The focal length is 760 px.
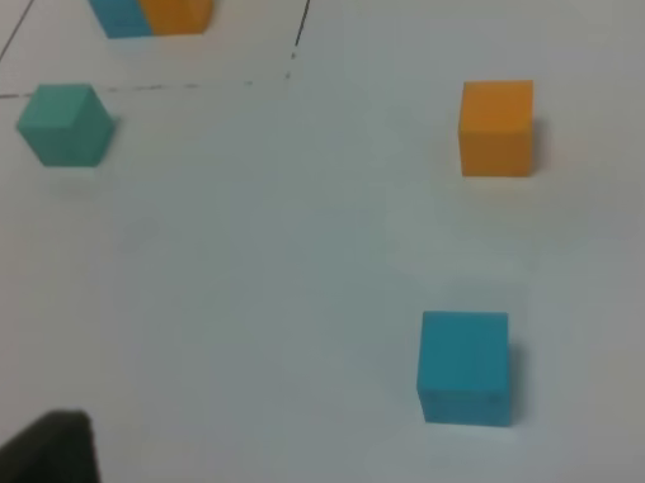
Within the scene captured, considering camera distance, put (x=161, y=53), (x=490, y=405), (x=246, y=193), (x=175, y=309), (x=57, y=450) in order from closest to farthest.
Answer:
1. (x=57, y=450)
2. (x=490, y=405)
3. (x=175, y=309)
4. (x=246, y=193)
5. (x=161, y=53)

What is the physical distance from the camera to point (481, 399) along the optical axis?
1.146ft

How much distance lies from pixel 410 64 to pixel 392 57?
0.64 inches

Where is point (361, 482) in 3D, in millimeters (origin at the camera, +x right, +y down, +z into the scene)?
(19, 116, 367)

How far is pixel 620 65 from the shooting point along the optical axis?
1.644ft

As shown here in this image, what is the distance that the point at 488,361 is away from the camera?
1.150 ft

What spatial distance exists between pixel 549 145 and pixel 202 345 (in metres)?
0.242

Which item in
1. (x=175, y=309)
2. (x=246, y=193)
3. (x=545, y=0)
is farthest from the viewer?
(x=545, y=0)

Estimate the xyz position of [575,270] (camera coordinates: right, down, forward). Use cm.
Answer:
(13.7, 1.6, 41.3)

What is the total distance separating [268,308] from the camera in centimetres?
44.2

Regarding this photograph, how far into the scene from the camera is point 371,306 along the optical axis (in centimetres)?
42.8

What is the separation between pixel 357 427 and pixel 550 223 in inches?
6.37

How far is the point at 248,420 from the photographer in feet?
1.316

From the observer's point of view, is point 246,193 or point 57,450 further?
point 246,193

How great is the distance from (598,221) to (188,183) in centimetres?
26.4

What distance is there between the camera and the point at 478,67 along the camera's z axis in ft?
1.735

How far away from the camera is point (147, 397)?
1.388 ft

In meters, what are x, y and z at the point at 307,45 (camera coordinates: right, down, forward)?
(-0.011, -0.149, 0.584)

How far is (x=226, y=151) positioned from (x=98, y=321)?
0.146m

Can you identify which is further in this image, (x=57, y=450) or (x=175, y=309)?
(x=175, y=309)

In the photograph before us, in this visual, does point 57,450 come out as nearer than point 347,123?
Yes

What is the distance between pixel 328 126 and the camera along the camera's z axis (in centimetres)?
52.5

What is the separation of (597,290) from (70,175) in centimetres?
36.3
